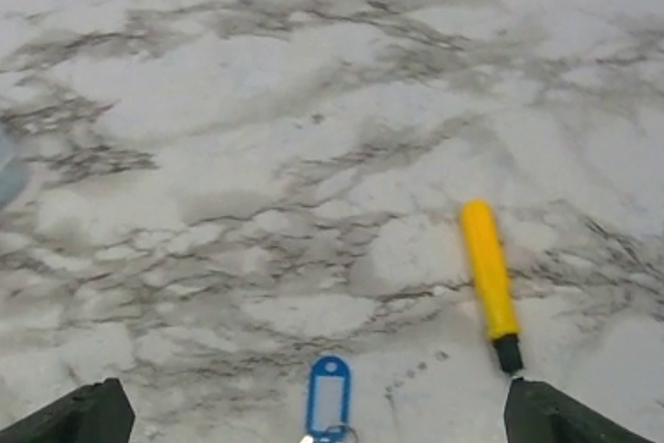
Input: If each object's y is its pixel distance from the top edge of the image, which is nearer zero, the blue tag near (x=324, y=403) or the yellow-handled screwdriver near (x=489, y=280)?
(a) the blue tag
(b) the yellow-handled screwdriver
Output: b
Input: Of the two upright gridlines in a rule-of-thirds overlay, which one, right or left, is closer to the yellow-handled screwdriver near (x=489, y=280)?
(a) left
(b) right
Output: b
